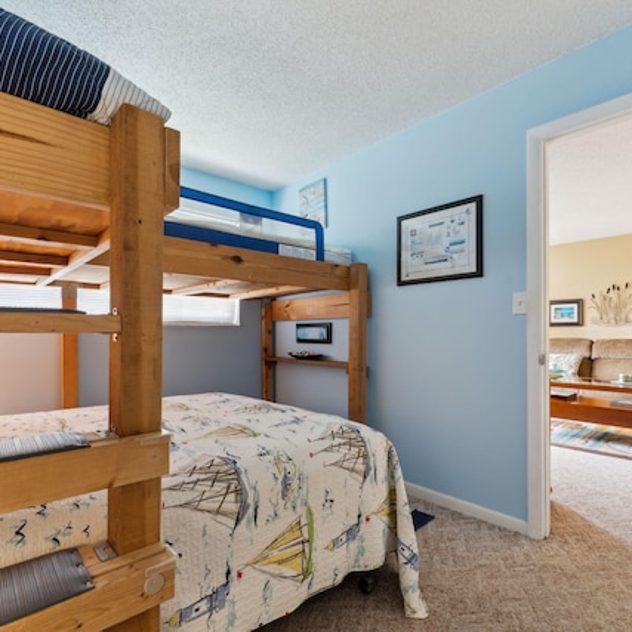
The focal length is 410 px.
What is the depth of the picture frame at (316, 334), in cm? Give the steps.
Edge pixels: (295, 333), (332, 333)
True size ≈ 30.2 cm
Apparent size = 332 - 295 = 37 px
Distance = focal length × true size / apparent size = 410 × 30.2 / 37 = 334.6 cm
